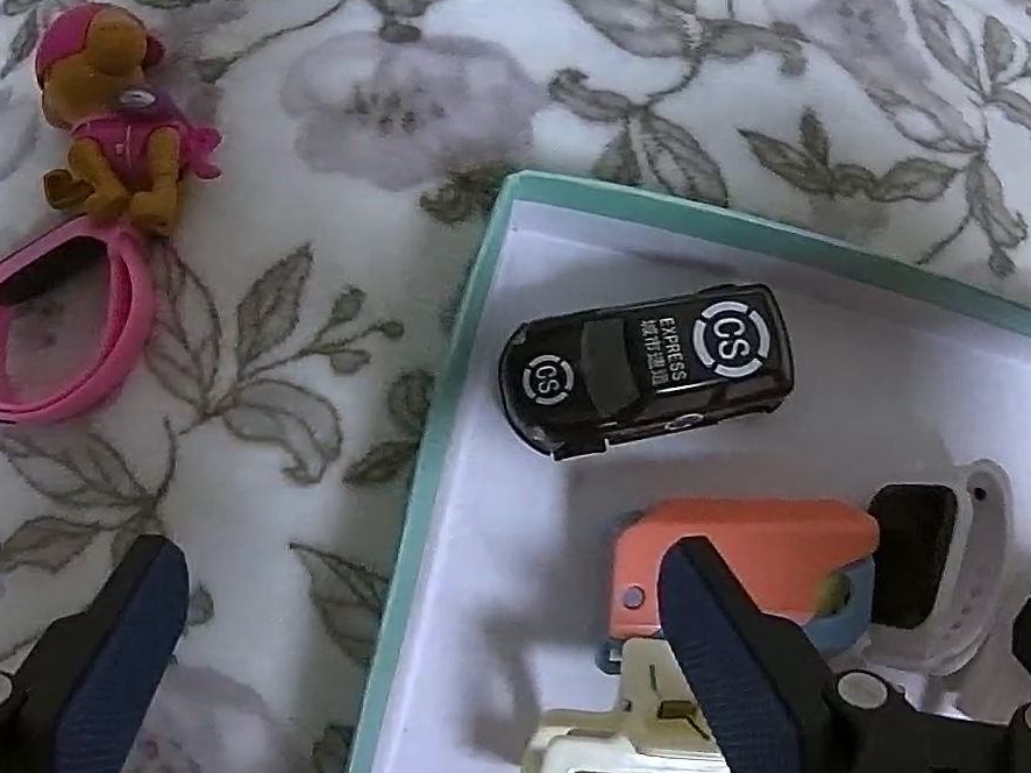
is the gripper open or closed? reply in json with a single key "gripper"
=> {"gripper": "open"}
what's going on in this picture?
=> an open gripper is over a floral cloth and a box holding a toy vehicle, a watch and other small items, with a pink band and a little figurine lying outside the box.
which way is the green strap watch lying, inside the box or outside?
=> inside, but its strap is white
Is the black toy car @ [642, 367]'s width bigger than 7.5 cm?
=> no
